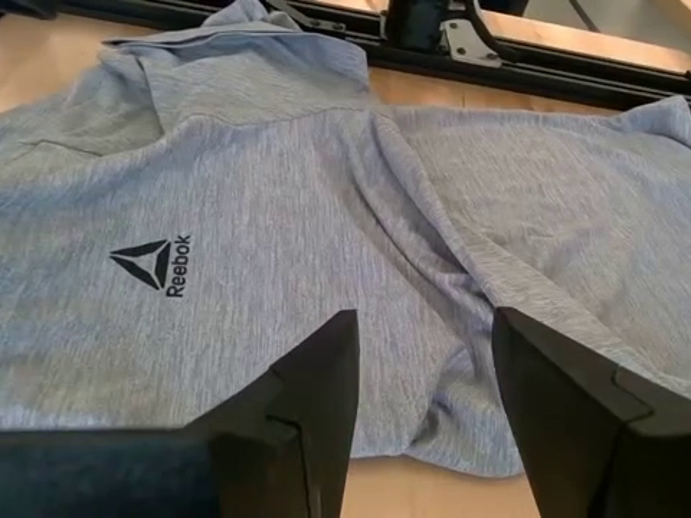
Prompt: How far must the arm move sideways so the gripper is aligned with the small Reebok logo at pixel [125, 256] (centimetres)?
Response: left by 13.9 centimetres

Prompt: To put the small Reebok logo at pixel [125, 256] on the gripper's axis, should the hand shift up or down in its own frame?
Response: down

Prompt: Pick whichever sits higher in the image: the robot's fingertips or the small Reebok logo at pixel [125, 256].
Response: the small Reebok logo at pixel [125, 256]

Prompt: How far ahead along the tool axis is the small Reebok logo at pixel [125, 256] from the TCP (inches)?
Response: approximately 5.0 inches

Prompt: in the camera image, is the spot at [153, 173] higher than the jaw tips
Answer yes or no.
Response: yes

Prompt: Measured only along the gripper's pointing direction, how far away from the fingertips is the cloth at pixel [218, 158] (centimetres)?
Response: approximately 19.4 centimetres

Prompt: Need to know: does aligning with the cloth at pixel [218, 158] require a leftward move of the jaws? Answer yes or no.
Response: yes

